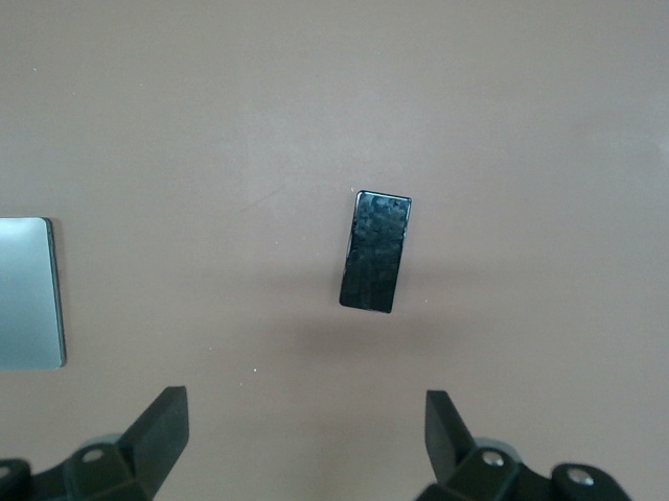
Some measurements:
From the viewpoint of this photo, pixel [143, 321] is 55.9 cm away.
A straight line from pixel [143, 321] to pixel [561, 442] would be 61.4 cm long.
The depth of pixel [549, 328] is 55.4 cm.
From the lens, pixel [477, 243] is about 54.3 cm away.
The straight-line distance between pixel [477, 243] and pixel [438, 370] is 18.3 cm.
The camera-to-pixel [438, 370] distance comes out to 56.3 cm.
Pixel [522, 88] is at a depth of 51.9 cm.
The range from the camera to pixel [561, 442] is 57.1 cm.
